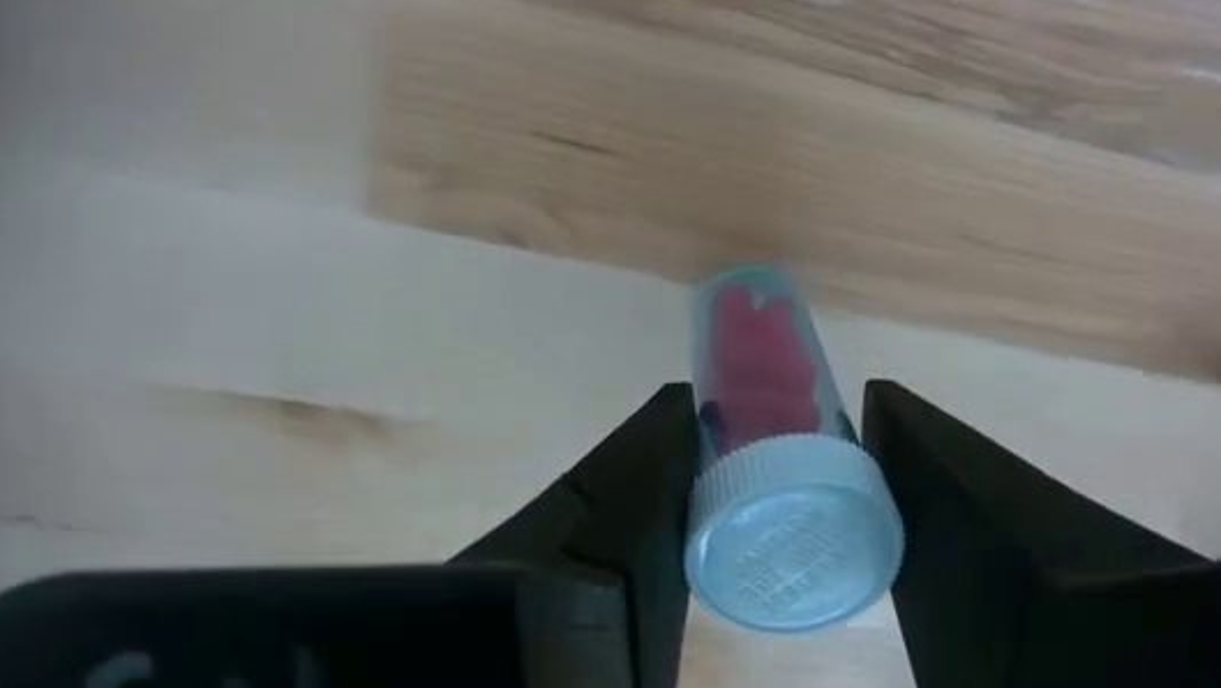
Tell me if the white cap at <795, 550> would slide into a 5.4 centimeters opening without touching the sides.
yes
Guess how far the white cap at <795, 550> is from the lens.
approx. 3.2 inches
